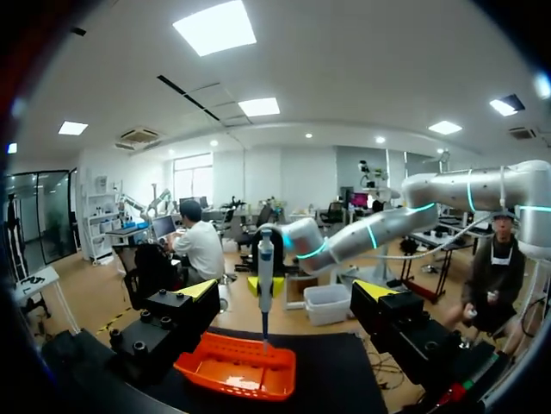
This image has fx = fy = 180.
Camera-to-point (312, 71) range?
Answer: The camera sees point (312, 71) at a depth of 161 centimeters.
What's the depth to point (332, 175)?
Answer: The camera's distance to point (332, 175) comes out to 501 centimeters.
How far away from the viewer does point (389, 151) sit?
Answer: The range from the camera to point (389, 151) is 477 centimeters.
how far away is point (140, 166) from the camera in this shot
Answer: The z-distance from the camera to point (140, 166) is 400 centimeters.
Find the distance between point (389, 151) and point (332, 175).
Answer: A straight line from point (389, 151) to point (332, 175) would be 210 centimeters long.
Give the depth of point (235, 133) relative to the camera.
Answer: The distance between the lens and point (235, 133) is 355 centimeters.
